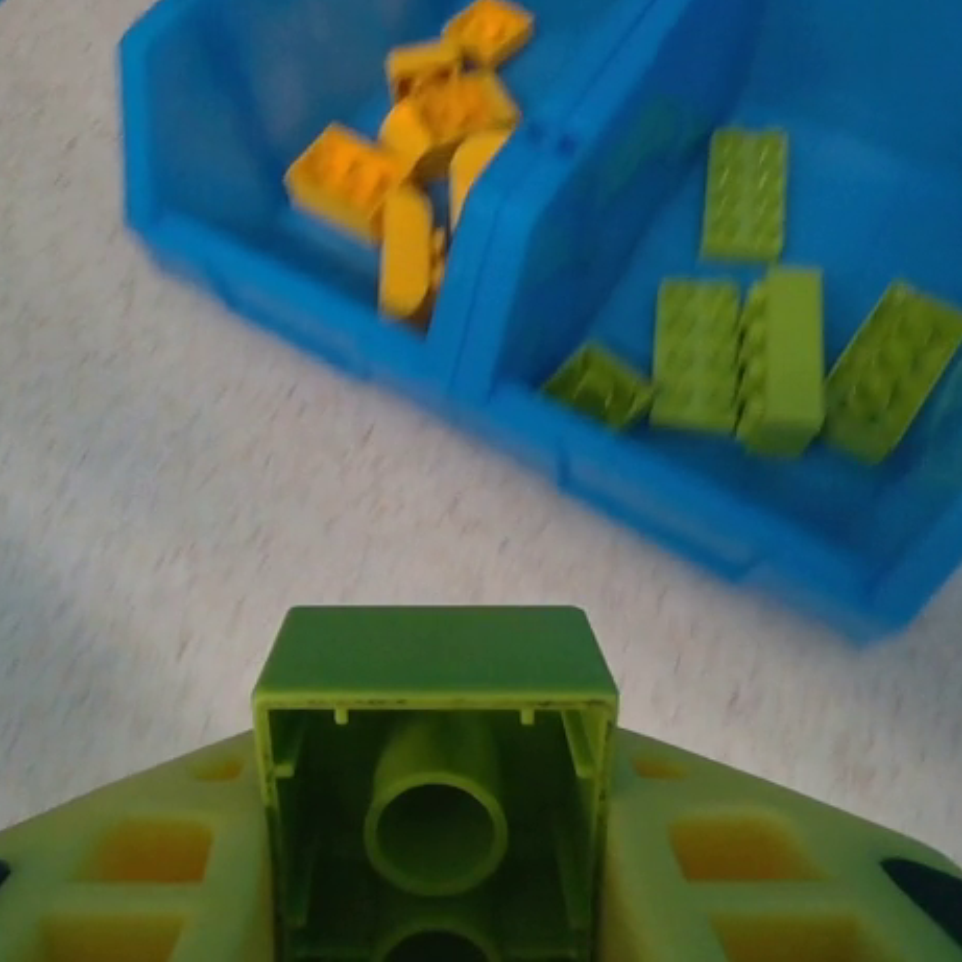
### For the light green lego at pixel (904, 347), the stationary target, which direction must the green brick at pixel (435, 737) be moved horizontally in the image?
right

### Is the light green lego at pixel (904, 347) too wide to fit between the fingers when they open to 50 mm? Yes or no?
No.

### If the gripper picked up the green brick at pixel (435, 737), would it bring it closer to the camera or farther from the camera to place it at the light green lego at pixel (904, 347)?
farther

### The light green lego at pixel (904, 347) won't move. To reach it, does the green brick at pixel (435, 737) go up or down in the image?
up

